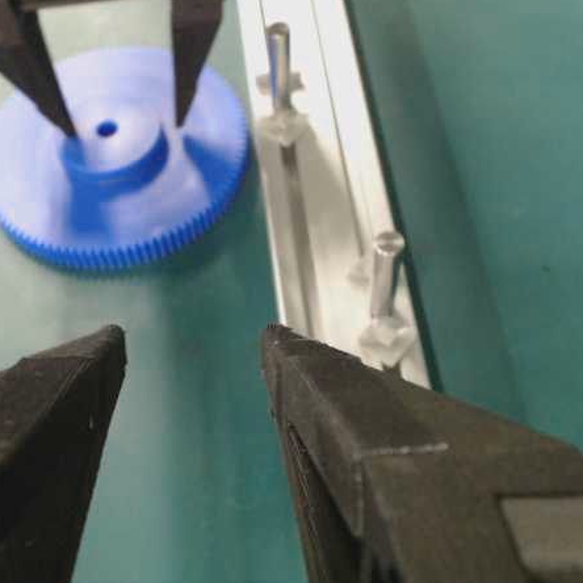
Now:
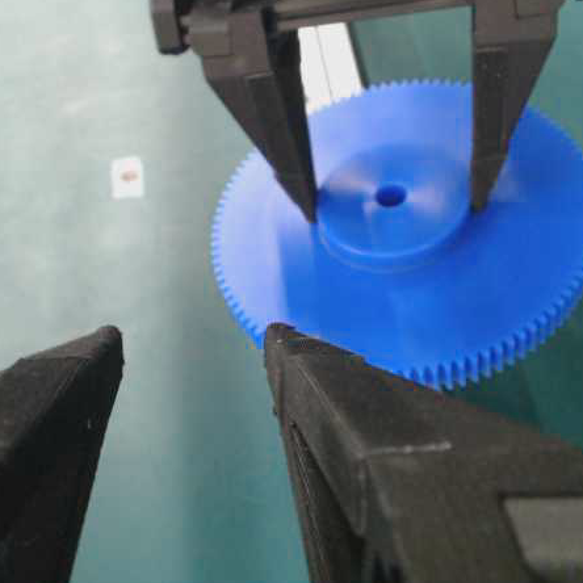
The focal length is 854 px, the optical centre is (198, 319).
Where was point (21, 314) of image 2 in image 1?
[4, 301]
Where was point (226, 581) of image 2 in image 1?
[213, 582]
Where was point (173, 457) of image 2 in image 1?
[160, 454]
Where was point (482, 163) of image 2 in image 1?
moved
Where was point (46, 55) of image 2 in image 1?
hidden
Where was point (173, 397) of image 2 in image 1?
[161, 391]
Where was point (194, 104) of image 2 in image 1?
hidden
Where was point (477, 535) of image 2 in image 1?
on the gripper
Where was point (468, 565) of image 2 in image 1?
on the gripper
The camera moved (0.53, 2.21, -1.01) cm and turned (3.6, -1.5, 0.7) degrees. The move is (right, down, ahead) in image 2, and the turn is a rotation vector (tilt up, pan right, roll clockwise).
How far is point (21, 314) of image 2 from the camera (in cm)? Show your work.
In image 1: (4, 301)
Lens distortion: small
With the camera's turn undone = (4, 301) rotated by (-3.6, 1.5, -0.7) degrees = (27, 357)
Shift in y = 357 - 314 = 43 px
Pixels from centre = 357 - 319 = 38 px
Depth = (focal length × move down - pixels from centre × move ahead) / shift = (854 × 2.21 - 38 × (-1.01)) / 43 = (1887.34 - (-38.38)) / 43 = 1925.72 / 43 = 44.8 cm
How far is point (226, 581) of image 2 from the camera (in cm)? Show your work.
In image 1: (213, 582)
Lens distortion: small
With the camera's turn undone = (213, 582) rotated by (-3.6, 1.5, -0.7) degrees = (240, 642)
Shift in y = 642 - 581 = 61 px
Pixels from centre = 642 - 319 = 323 px
Depth = (focal length × move down - pixels from centre × move ahead) / shift = (854 × 2.21 - 323 × (-1.01)) / 61 = (1887.34 - (-326.23)) / 61 = 2213.57 / 61 = 36.3 cm
